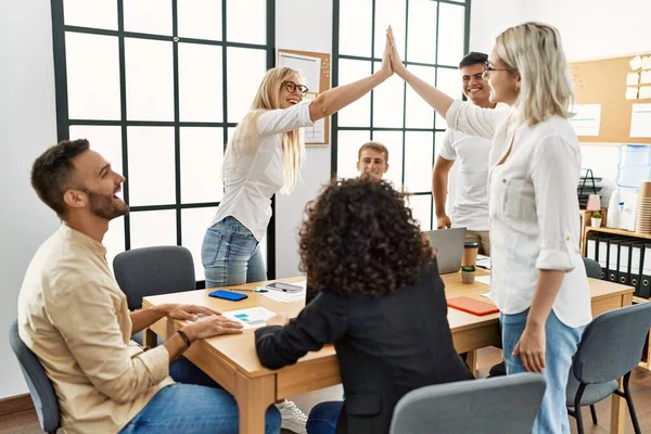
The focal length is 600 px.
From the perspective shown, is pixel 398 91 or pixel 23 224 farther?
pixel 398 91

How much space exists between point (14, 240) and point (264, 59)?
1.80m

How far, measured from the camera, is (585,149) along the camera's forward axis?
4516 millimetres

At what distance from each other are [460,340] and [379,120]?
2.67 meters

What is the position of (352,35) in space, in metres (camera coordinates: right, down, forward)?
(0.19, -1.27, 4.20)

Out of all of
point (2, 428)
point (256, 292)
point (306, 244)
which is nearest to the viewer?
point (306, 244)

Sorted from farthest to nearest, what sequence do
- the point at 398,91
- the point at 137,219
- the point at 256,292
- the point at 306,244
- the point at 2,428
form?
1. the point at 398,91
2. the point at 137,219
3. the point at 2,428
4. the point at 256,292
5. the point at 306,244

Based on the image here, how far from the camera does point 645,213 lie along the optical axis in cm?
381

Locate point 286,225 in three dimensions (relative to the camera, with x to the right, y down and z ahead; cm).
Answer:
(-25, 5, 394)

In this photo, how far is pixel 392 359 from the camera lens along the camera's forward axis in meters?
1.45

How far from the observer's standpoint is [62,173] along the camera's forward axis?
70.6 inches

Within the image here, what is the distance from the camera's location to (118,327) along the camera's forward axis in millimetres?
1699

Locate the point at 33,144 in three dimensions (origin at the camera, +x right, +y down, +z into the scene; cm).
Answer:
(-148, -36, 304)

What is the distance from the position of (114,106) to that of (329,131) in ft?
4.62

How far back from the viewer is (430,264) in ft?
5.08

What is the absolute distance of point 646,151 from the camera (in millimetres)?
4078

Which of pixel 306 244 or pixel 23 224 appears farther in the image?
pixel 23 224

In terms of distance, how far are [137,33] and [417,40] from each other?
7.10 feet

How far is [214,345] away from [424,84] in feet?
4.45

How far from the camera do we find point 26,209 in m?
3.04

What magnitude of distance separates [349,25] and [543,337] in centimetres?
304

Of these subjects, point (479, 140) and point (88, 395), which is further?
point (479, 140)

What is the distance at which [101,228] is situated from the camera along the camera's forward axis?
1859 mm
